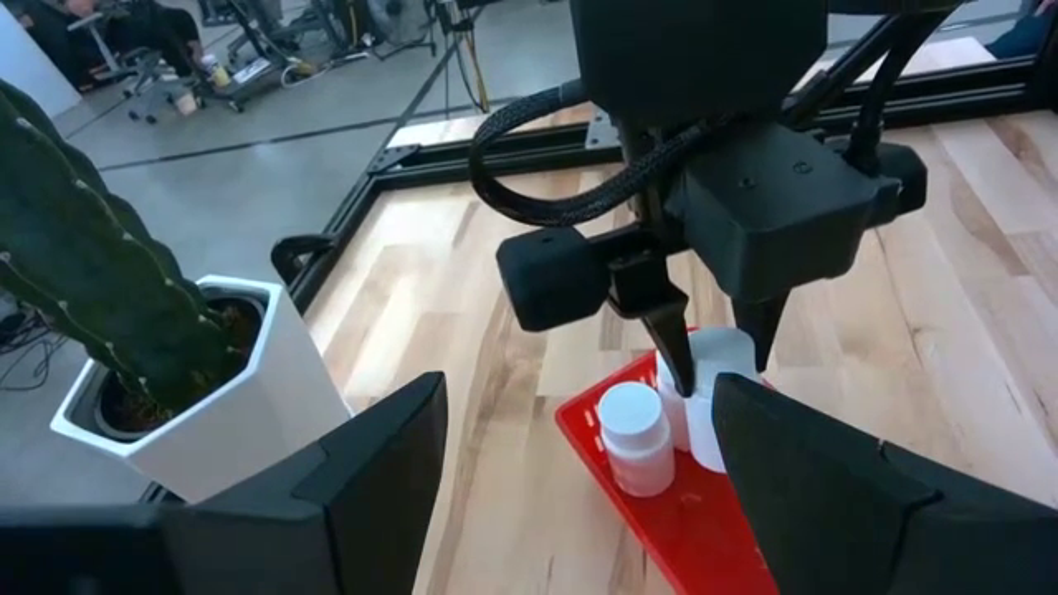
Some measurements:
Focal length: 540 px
(1) Relative to the camera, where is the bottle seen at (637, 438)? Axes are x right, y up, z backward; units are inches.
Solution: (2.3, -3.0, -11.9)
